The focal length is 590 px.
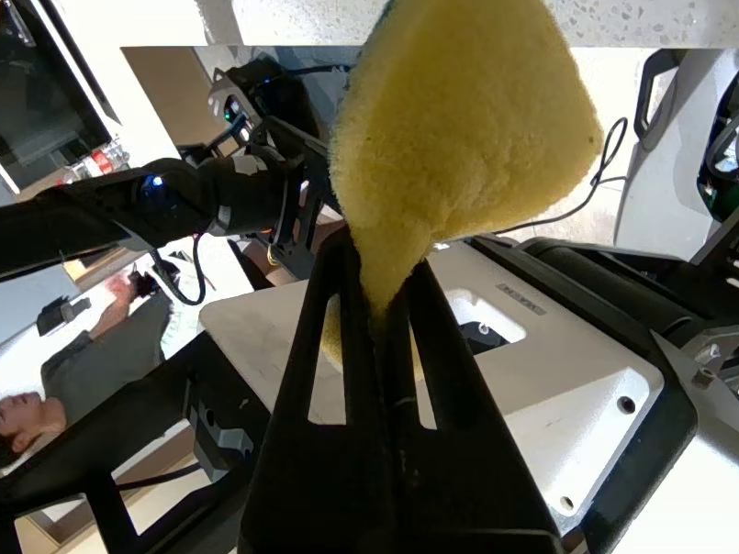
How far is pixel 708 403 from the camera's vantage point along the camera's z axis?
1.232 feet

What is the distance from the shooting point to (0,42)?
113.0 cm

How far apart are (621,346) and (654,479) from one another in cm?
8.4

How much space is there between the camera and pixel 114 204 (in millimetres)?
535

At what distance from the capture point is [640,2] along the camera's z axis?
0.223m

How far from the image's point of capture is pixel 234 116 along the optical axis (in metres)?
2.502

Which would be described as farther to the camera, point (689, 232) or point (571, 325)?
point (689, 232)

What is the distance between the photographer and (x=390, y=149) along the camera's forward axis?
0.107 meters

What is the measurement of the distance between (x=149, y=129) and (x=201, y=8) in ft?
2.531

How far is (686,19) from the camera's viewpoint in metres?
0.215

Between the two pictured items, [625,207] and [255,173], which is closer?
[255,173]

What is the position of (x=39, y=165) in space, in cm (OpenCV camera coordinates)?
(-75.8, -25.7, 129.4)

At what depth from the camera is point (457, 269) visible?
45.1 cm

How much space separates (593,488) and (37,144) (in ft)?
4.321

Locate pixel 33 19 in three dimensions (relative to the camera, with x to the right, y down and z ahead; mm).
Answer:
(-687, -528, 1145)

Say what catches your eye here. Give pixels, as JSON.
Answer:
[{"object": "person", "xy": [90, 381]}]

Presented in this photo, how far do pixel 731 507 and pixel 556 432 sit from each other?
0.098m

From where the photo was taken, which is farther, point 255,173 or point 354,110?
point 255,173
